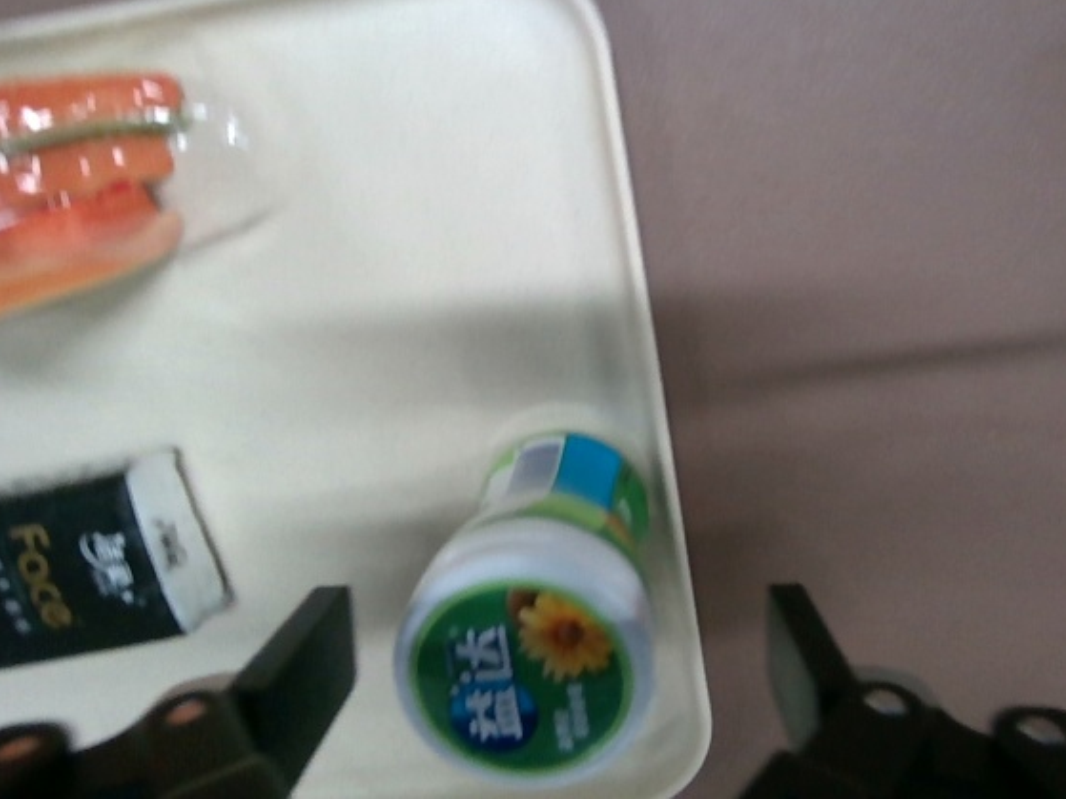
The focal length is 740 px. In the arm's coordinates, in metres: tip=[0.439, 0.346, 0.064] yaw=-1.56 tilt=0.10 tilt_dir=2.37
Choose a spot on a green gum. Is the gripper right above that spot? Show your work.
Green gum: pixel (536, 637)
Going straight down, the gripper lands at: (566, 594)
Gap right in the image ≈ -0.005 m
Gap up in the image ≈ -0.004 m
Image right, in the arm's axes = (cos(yaw), sin(yaw)) = (cos(-1.56), sin(-1.56)) = (0.011, -1.000)
Image up, in the arm's axes = (-sin(yaw), cos(yaw)) = (1.000, 0.011)
Move = gap right · image right + gap up · image up = -0.005 · (0.011, -1.000) + (-0.004) · (1.000, 0.011) = (-0.004, 0.005) m
New position = tip + move = (0.439, 0.346) + (-0.004, 0.005) = (0.435, 0.351) m
Length of the move = √((-0.004)² + 0.005²) = 0.006 m
Lined up (within 0.02 m)? 0.006 < 0.02, so yes
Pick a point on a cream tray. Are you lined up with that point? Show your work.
Cream tray: pixel (376, 266)
Going straight down, the gripper lands at: (566, 594)
Gap right in the image ≈ -0.064 m
Gap up in the image ≈ 0.063 m
Image right, in the arm's axes = (cos(yaw), sin(yaw)) = (cos(-1.56), sin(-1.56)) = (0.011, -1.000)
Image up, in the arm's axes = (-sin(yaw), cos(yaw)) = (1.000, 0.011)
Move = gap right · image right + gap up · image up = -0.064 · (0.011, -1.000) + 0.063 · (1.000, 0.011) = (0.062, 0.065) m
New position = tip + move = (0.439, 0.346) + (0.062, 0.065) = (0.501, 0.411) m
Length of the move = √(0.062² + 0.065²) = 0.090 m
Lined up (within 0.02 m)? 0.090 ≥ 0.02, so no
